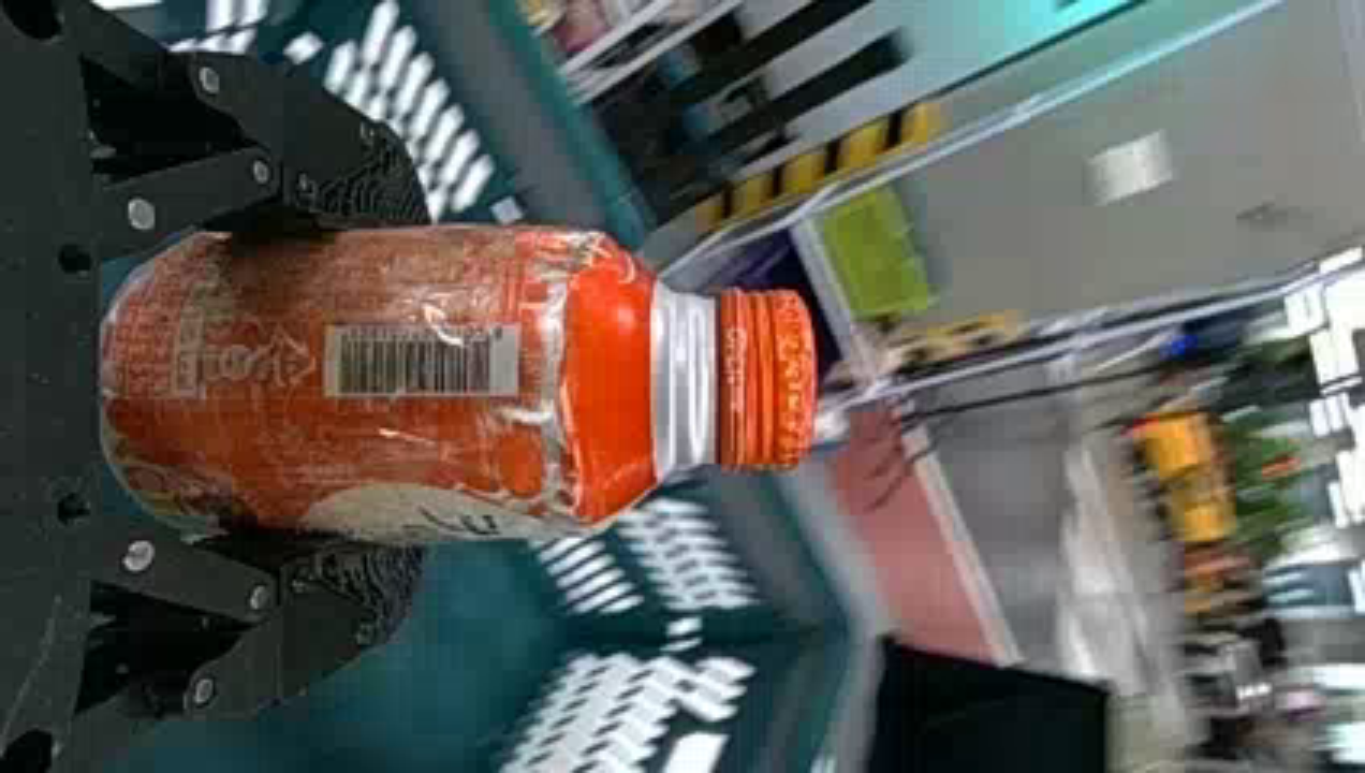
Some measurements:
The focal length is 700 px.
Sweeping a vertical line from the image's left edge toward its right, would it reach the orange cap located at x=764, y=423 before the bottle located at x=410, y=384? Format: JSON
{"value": "no"}

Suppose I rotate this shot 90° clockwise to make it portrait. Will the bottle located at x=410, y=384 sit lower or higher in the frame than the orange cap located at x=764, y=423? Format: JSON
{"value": "higher"}

